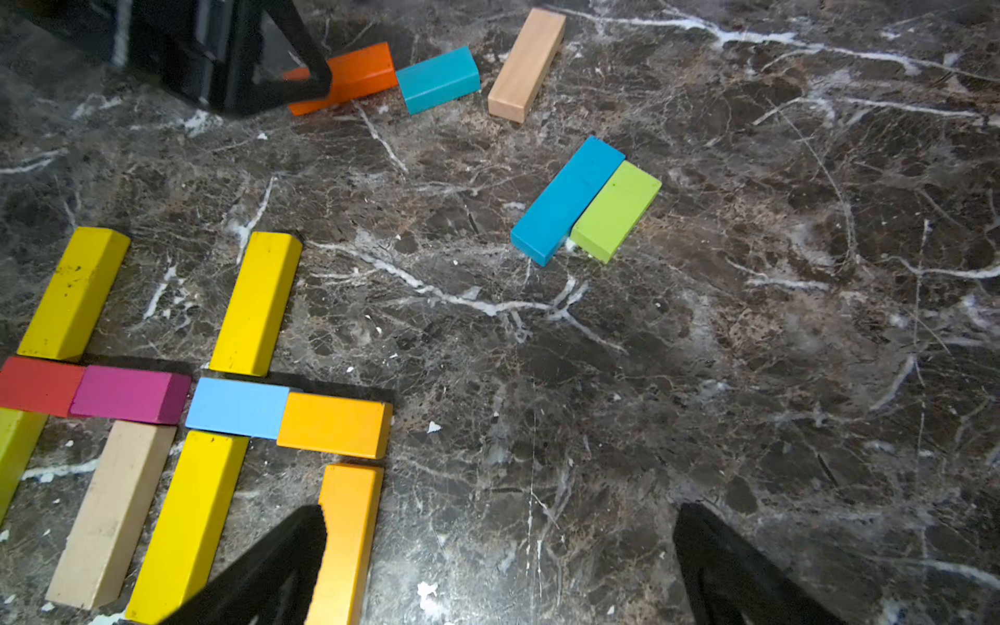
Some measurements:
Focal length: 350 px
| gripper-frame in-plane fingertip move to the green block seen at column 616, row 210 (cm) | right 7.7; up 4.6 |
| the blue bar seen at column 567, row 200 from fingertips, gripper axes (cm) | right 4.7; up 5.0; forward 18.0 |
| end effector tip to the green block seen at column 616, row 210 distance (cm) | 19.5 |
